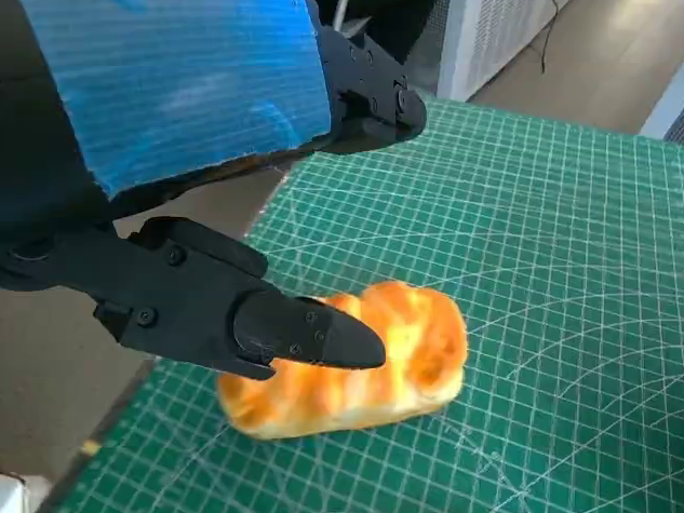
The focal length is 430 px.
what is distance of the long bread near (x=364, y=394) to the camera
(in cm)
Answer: It's 17.4 centimetres away.
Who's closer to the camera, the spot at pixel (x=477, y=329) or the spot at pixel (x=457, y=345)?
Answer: Going with the spot at pixel (x=457, y=345).
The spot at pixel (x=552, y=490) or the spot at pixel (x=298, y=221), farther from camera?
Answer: It's the spot at pixel (x=298, y=221).
